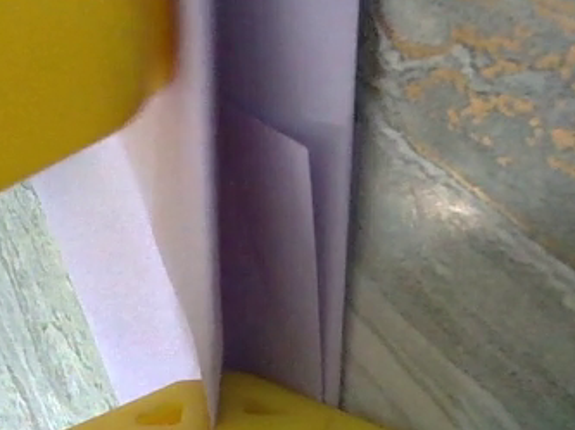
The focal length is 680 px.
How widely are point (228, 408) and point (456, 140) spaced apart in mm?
41

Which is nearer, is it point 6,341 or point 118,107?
point 118,107

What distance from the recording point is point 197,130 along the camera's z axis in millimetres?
80

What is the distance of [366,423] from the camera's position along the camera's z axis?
0.08m

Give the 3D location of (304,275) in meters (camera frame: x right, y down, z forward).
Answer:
(0.002, 0.007, 0.077)

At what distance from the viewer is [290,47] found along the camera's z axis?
0.07 m

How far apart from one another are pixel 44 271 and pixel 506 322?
10.2 centimetres

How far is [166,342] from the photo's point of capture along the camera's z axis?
0.11 metres

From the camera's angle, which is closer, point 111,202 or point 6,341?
point 111,202

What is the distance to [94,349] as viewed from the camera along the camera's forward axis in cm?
13.0

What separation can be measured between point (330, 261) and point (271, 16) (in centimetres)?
2.7

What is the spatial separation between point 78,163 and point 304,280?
0.180ft

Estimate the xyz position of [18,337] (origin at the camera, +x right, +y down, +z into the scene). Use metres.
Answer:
(-0.065, 0.030, 0.159)

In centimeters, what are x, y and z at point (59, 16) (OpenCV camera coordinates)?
(-2.0, -1.8, 5.7)

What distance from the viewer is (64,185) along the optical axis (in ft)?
0.39

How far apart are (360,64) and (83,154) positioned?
0.200 ft

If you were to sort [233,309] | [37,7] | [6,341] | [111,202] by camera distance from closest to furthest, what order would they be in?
[37,7], [233,309], [111,202], [6,341]

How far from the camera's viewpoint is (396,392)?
77mm

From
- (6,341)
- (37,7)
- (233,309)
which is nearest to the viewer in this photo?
(37,7)

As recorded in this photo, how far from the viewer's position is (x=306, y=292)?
3.08 inches

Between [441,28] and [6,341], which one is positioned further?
[6,341]

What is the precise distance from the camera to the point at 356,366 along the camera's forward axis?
0.263 ft
